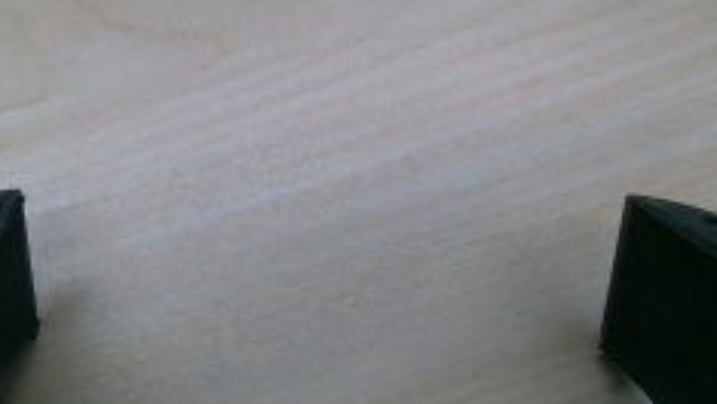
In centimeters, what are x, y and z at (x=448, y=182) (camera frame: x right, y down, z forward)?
(1.5, -0.3, 11.6)

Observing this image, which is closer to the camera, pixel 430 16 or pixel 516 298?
pixel 516 298

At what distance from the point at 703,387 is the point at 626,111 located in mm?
61

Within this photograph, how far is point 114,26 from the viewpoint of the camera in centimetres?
12.2

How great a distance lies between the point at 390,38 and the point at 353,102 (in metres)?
0.02

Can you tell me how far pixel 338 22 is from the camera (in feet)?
0.42

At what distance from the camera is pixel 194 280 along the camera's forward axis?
0.10 metres

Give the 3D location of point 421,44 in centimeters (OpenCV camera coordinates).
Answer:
(1.1, -3.0, 12.9)

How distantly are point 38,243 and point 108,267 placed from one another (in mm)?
13

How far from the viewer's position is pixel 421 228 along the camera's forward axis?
0.365ft

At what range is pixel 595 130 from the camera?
12.5cm

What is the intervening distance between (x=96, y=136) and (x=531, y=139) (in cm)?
7.6

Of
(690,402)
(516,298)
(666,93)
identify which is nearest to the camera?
(690,402)

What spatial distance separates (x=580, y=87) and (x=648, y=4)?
0.03 m

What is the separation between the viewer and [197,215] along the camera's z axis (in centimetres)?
10.7

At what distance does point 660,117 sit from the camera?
0.419 feet

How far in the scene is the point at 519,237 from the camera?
0.11 metres

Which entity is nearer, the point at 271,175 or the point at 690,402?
the point at 690,402

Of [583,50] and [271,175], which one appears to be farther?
[583,50]

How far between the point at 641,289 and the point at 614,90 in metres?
0.05

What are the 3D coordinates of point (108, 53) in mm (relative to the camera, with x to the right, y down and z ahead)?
(-47, -28, 119)

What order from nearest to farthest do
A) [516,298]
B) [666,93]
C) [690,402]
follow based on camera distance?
[690,402] → [516,298] → [666,93]

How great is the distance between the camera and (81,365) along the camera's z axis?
0.306 feet
